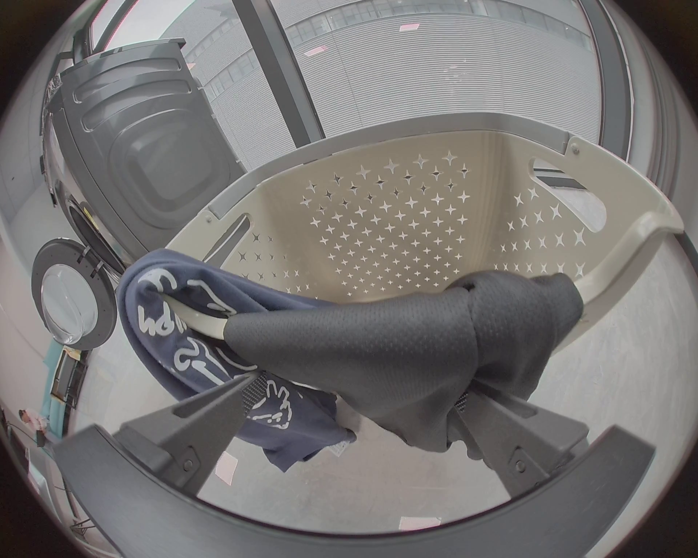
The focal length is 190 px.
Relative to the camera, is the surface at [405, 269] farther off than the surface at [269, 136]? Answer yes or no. No
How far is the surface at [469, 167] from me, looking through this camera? 0.204 meters
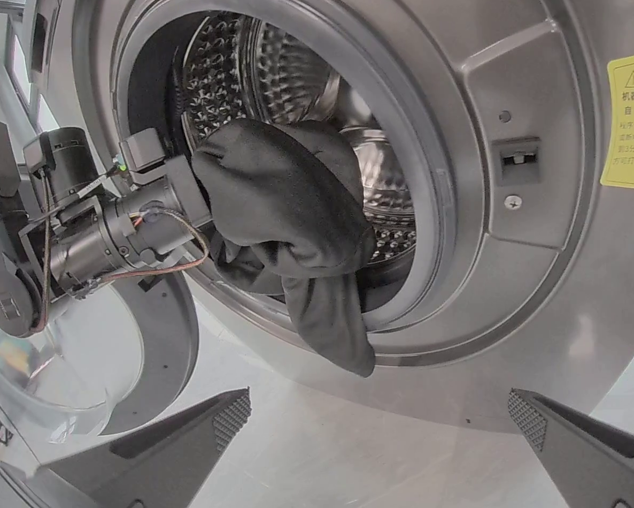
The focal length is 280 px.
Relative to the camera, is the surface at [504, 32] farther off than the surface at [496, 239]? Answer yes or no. No
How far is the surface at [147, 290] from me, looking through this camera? 0.345 meters
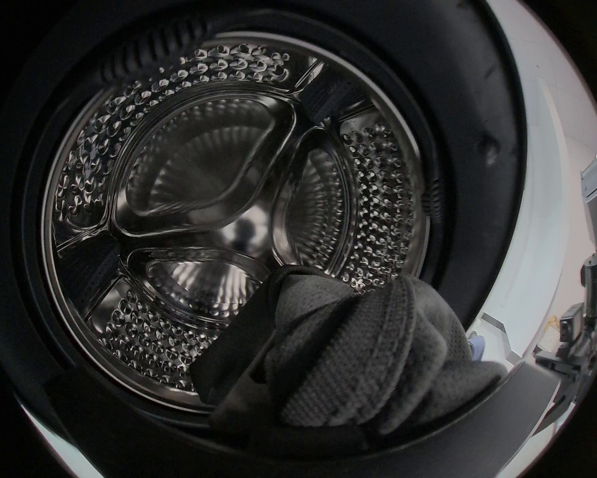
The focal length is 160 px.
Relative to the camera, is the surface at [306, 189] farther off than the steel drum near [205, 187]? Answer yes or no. Yes
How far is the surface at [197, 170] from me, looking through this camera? 0.218 meters
